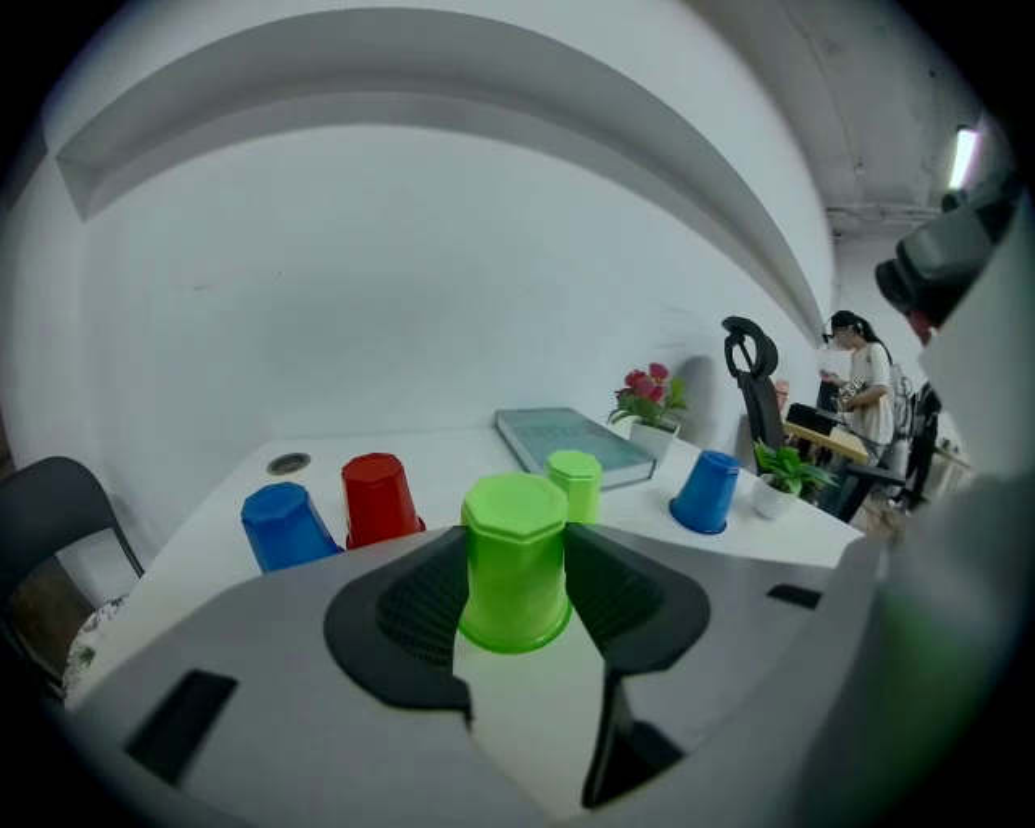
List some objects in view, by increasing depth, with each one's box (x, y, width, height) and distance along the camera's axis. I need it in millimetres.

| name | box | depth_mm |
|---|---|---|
| red plastic cup | [341, 453, 84, 97] | 163 |
| blue plastic cup | [670, 450, 69, 84] | 212 |
| potted red flower | [608, 362, 79, 101] | 332 |
| teal book | [495, 408, 160, 80] | 369 |

